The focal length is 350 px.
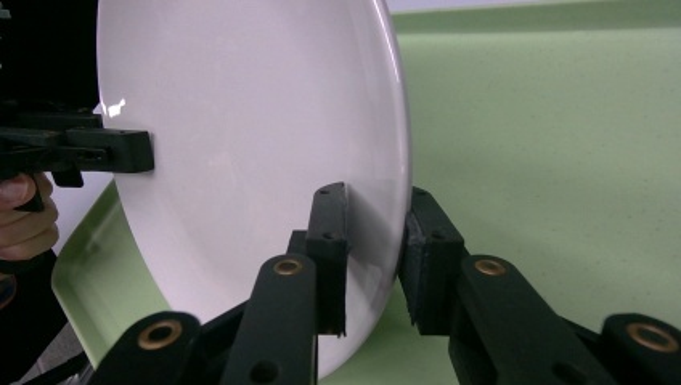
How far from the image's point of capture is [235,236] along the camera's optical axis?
0.546 ft

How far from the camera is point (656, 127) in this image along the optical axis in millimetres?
125

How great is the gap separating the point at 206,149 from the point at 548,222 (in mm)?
152

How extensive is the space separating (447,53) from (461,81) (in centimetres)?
2.4

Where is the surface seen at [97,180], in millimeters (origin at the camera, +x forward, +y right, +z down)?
(352, -246, -12)

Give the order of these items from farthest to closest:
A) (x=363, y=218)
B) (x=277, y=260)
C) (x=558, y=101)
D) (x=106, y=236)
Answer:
(x=106, y=236), (x=558, y=101), (x=363, y=218), (x=277, y=260)

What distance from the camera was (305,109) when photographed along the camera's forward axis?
4.44 inches

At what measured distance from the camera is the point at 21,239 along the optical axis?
215 millimetres

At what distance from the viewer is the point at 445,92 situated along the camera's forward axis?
0.588ft

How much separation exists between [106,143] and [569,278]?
0.732ft

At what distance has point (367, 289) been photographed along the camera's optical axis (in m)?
0.086

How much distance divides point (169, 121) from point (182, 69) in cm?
3.0

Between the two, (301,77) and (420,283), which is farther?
(301,77)

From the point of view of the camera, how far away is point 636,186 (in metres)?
0.119

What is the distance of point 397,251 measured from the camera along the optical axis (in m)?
0.080

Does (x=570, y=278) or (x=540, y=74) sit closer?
(x=570, y=278)

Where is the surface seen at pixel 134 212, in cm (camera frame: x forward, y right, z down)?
(20.3, -12.0, 1.2)

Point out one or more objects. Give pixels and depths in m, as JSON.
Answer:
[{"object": "plate", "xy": [241, 137], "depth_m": 0.150}, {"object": "tray", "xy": [545, 145], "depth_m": 0.141}]
